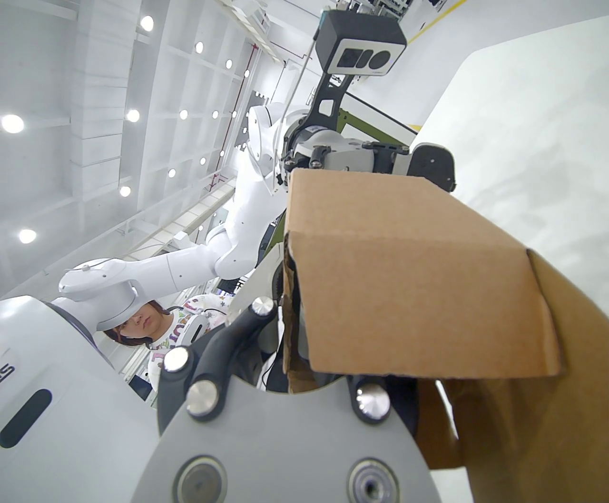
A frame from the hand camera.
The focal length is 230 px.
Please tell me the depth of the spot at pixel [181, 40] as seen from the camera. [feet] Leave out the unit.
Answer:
12
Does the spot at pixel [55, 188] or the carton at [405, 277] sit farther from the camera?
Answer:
spot at pixel [55, 188]
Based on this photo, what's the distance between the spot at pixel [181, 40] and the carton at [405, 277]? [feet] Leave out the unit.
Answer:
18
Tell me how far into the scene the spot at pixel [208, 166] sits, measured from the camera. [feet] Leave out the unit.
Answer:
20
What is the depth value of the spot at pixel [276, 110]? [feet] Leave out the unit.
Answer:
1
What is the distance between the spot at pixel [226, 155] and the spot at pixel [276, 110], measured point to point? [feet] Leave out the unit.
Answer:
21
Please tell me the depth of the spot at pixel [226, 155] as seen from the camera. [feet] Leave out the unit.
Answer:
20
